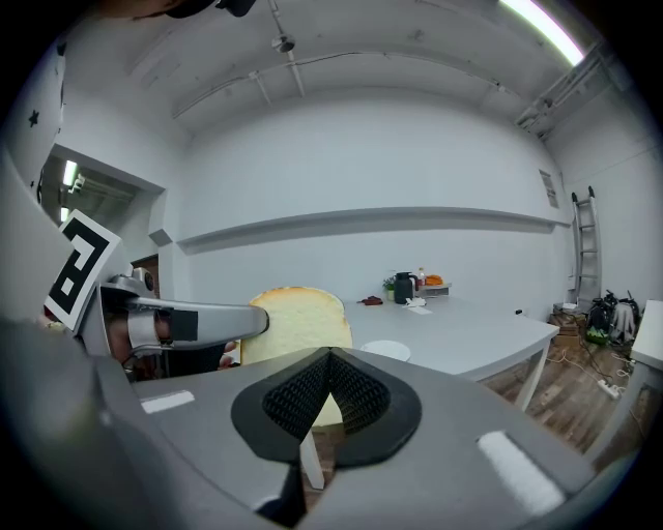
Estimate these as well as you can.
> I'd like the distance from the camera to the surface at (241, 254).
54.2 in
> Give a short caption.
Gripper view of bread-shaped object and white table
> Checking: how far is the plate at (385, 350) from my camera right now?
17.3 in
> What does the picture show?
A gripper with black fingers faces a bread-slice-shaped object and a white table in a white room.
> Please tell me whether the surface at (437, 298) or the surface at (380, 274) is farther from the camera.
the surface at (380, 274)
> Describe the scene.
A wide fisheye view looks past a gripper's black textured fingers into a white-walled room. Something shaped like a large slice of bread is in front of a white table holding a white plate, a dark jug and a few small items. A ladder leans against the wall on the right, near bags and cables on a wood-look floor.
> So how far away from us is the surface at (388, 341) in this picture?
19.4 in
